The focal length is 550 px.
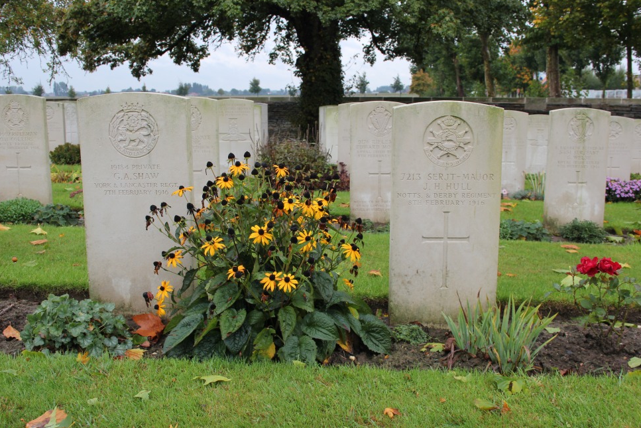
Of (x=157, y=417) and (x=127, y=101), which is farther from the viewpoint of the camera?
(x=127, y=101)

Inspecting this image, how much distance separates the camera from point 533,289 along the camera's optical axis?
499cm

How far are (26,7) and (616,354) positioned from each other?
48.8ft

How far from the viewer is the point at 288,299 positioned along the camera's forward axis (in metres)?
3.63

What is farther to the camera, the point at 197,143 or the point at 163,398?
the point at 197,143

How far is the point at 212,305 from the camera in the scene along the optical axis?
3607 mm

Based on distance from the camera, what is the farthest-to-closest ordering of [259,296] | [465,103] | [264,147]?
[264,147] → [465,103] → [259,296]

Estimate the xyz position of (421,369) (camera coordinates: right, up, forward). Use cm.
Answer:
(66, -101, 360)

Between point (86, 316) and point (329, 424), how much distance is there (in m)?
1.93

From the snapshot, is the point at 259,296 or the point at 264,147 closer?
the point at 259,296

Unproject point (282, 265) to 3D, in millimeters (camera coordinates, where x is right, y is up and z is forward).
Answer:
(-262, -348, 3759)

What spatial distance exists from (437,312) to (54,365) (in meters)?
2.79

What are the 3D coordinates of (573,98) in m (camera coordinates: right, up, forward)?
(10.46, 4.78, 22.82)

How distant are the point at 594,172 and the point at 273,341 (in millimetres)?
6799

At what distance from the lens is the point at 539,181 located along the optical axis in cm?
1306

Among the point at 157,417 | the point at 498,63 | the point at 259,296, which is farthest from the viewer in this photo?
the point at 498,63

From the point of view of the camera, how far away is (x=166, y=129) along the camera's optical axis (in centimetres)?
448

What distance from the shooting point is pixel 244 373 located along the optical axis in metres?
3.34

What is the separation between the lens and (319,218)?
12.0ft

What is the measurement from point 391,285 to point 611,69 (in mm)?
49749

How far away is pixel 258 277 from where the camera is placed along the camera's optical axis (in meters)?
3.49

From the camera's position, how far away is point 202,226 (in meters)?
3.93

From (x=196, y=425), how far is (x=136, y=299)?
2.07 m
